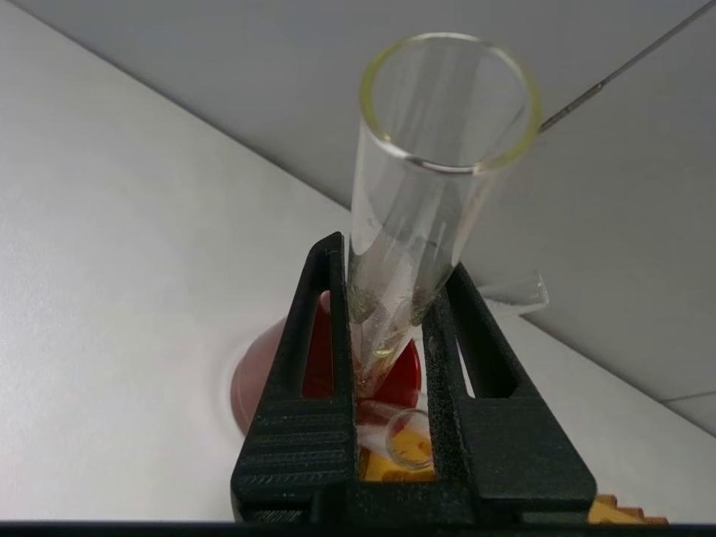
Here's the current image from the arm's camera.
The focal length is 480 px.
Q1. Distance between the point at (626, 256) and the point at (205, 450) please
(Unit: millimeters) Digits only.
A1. 350

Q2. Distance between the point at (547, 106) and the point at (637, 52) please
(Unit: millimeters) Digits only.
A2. 54

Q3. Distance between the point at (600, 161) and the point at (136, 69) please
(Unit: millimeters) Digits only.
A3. 335

